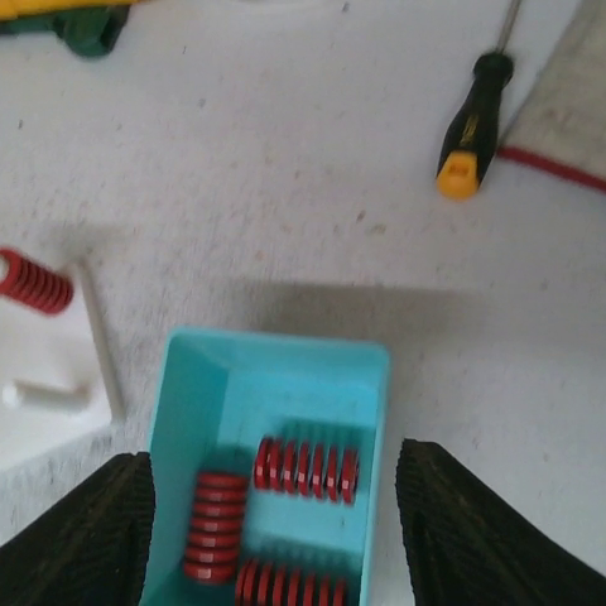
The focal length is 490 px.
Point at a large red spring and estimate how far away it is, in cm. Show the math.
Position in the image: (219, 505)
Endpoints: (190, 524), (241, 532)
Span in pixels = sqrt((241 - 190)^2 + (532 - 524)^2) = 52 px
Real span ≈ 2.7 cm
Depth = focal length * real span / span in pixels = 490 * 2.7 / 52 = 25.4 cm
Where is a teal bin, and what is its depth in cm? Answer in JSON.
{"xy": [235, 388], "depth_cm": 29.7}
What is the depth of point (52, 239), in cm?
37.3
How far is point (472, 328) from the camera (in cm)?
27.1
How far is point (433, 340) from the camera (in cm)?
27.5
